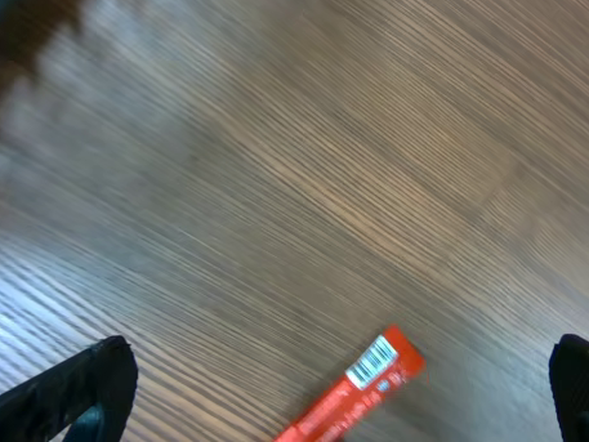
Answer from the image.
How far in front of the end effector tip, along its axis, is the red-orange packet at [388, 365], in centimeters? 12.3
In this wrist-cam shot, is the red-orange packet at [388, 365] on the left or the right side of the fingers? right
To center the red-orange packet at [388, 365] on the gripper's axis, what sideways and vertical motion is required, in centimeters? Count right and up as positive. (2.7, -13.0)
